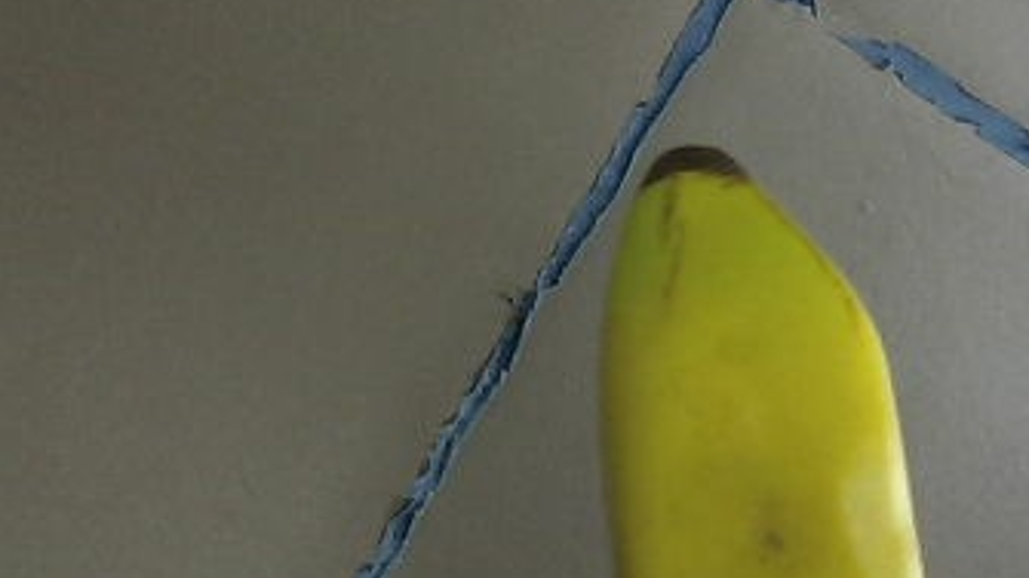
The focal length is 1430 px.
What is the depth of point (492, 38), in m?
0.357
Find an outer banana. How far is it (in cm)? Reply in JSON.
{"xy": [769, 576], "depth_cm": 14.6}
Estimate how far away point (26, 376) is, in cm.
32.7
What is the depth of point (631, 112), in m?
0.381
